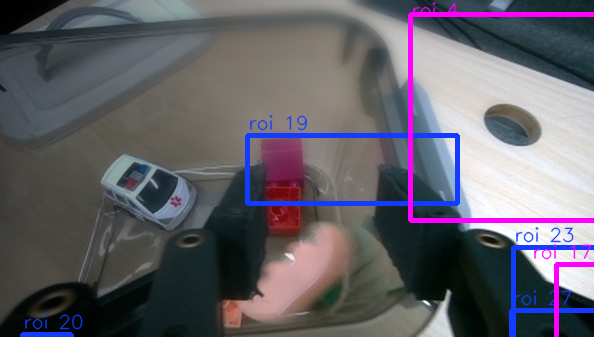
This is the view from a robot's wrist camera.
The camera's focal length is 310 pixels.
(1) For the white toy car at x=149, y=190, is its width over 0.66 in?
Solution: Yep
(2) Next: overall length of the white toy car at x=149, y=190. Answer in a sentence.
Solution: Judging from the image, the white toy car at x=149, y=190 is about 2.6 in long.
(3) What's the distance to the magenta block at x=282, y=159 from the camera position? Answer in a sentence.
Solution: The estimated depth of the magenta block at x=282, y=159 from the camera is 9.2 in.
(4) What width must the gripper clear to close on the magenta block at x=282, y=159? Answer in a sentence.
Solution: A gripper closing on the magenta block at x=282, y=159 needs an opening of about 1.2 in.
